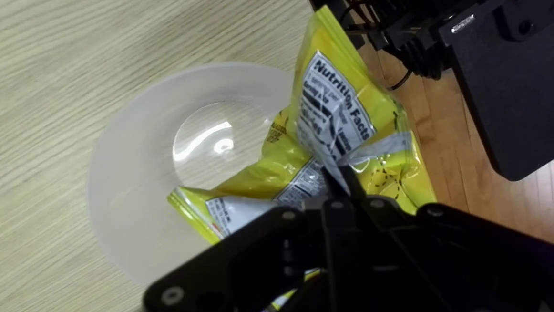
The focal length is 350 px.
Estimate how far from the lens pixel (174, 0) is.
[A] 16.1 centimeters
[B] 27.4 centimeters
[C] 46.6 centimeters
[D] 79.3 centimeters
B
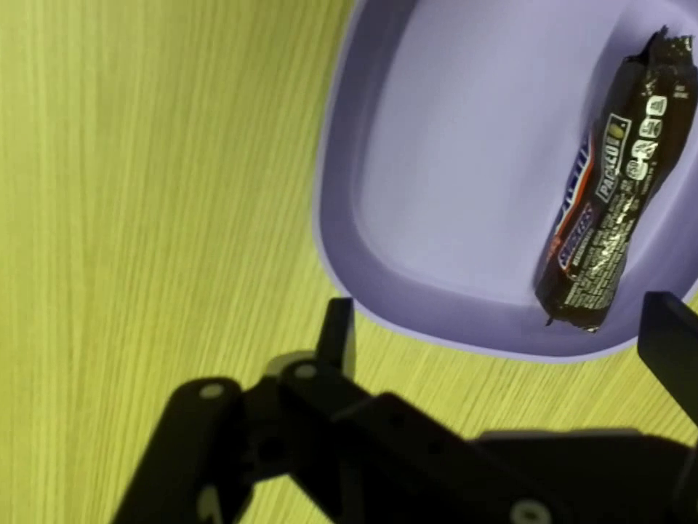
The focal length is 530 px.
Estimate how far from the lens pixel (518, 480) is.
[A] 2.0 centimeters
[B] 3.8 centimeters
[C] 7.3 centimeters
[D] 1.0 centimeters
C
